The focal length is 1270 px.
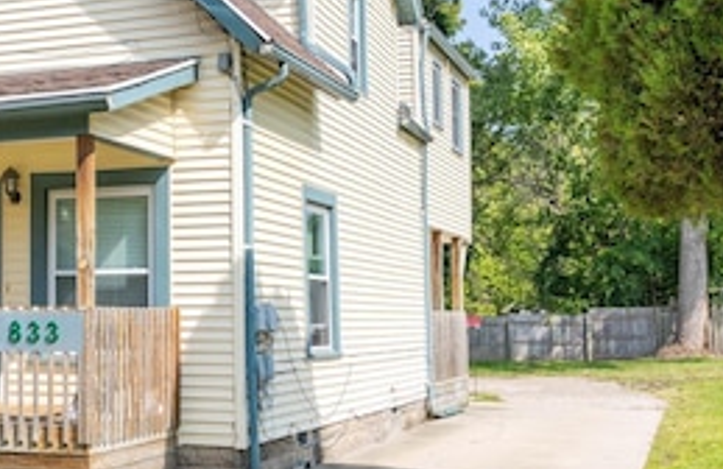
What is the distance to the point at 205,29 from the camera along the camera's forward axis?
11849mm

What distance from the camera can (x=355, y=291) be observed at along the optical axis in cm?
1578

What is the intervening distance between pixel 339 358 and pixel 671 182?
6511mm

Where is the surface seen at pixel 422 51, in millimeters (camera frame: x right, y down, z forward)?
(916, -2770, 19356)

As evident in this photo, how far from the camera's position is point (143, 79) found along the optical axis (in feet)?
35.0

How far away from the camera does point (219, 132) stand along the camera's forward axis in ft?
38.8

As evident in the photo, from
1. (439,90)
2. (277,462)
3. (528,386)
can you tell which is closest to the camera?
(277,462)

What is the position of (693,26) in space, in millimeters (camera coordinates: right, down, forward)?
(2064, -1319, 8264)

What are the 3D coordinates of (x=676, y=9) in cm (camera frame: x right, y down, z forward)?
(197, -143, 827)

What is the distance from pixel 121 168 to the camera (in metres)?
12.0

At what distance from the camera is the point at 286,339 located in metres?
13.0

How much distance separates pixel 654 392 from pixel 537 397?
2.49 meters

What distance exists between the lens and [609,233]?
37.9 meters

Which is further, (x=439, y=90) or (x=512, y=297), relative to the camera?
(x=512, y=297)

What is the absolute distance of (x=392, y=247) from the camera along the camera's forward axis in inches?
706

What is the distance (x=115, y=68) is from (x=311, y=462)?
15.4 feet

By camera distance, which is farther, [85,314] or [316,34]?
[316,34]

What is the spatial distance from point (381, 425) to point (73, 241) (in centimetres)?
565

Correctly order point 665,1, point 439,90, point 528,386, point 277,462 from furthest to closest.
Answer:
point 528,386 → point 439,90 → point 277,462 → point 665,1

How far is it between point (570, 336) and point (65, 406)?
26.4 m

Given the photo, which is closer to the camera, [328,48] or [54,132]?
[54,132]

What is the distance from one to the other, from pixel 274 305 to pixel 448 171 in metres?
10.1

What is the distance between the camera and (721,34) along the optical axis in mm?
8152
